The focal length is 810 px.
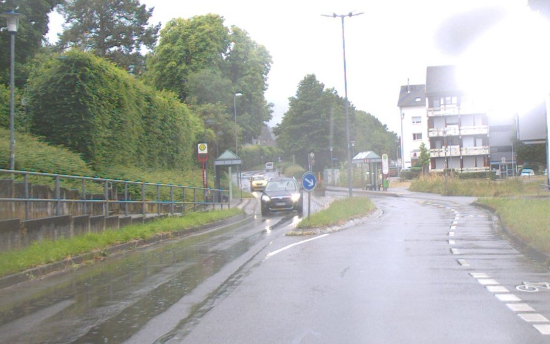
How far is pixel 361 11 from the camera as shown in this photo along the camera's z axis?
35804mm

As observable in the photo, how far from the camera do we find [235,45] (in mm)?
78008

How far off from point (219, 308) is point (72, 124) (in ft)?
72.3

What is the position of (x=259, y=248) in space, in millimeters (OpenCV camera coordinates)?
(-323, 1590, 18041)

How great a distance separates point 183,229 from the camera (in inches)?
954

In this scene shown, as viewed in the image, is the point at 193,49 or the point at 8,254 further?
the point at 193,49

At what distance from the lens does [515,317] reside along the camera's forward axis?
880 centimetres

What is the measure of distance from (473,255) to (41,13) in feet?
50.2

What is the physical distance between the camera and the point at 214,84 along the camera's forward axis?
70544 millimetres

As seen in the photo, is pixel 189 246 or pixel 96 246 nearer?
pixel 96 246

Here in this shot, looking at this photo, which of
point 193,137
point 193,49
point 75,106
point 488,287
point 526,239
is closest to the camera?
point 488,287

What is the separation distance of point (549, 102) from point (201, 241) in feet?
90.3

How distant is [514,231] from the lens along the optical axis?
60.4ft

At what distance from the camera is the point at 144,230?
2162 cm

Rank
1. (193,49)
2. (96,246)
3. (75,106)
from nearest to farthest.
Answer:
(96,246), (75,106), (193,49)

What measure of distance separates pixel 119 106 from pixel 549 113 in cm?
2530

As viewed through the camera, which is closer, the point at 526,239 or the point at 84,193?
the point at 526,239

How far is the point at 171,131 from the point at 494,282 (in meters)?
35.6

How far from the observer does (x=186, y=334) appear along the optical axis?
8.23 meters

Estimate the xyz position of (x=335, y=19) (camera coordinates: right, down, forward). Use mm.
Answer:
(2686, -6440, 35971)

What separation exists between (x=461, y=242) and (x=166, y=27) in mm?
63890

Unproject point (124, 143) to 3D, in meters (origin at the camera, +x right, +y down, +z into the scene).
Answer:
(-6.29, -1.15, 35.05)

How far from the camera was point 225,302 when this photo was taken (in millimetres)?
10037
